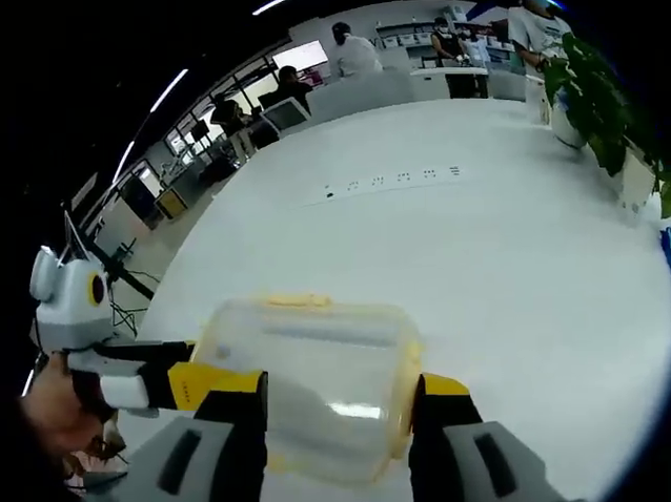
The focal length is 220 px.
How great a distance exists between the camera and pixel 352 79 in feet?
2.233

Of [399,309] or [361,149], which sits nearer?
[399,309]

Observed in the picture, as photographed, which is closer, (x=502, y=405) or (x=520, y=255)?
(x=502, y=405)

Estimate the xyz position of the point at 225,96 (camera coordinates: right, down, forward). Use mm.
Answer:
(-2383, -3456, 3523)

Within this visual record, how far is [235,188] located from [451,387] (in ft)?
2.458

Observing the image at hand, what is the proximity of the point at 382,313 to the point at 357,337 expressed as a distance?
3.2 centimetres

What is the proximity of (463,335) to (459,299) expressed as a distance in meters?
0.035

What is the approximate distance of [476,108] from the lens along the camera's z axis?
48.3cm

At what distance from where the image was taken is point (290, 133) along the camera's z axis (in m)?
1.862

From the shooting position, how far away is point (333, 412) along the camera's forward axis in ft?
0.419

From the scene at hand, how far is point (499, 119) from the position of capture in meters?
0.396

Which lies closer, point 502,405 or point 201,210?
point 502,405

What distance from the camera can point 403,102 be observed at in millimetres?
690

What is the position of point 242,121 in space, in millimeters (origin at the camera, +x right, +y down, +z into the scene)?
(-1554, -2219, 3031)

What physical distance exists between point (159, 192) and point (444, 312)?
18.113ft

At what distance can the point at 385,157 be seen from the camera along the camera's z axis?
400 mm

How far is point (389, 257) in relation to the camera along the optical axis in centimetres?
23.6

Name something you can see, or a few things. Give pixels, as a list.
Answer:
- potted plant (592, 92)
- container (314, 356)
- yellow latch (299, 301)
